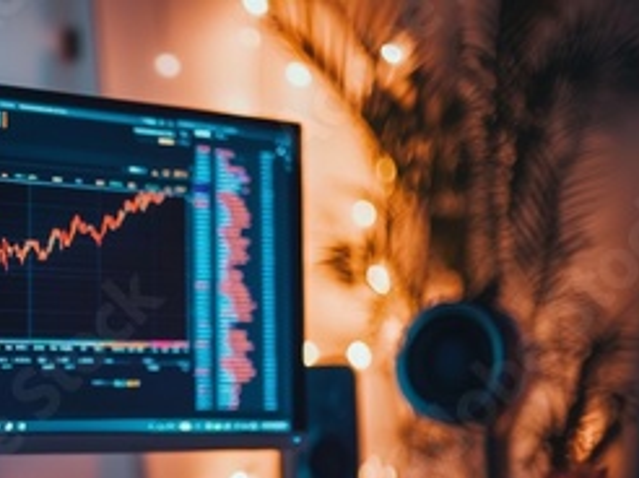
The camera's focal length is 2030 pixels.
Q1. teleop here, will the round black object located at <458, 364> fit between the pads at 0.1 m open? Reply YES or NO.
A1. NO

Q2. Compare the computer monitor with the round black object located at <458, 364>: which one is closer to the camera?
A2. computer monitor

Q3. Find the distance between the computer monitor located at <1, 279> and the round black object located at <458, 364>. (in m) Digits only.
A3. 0.69

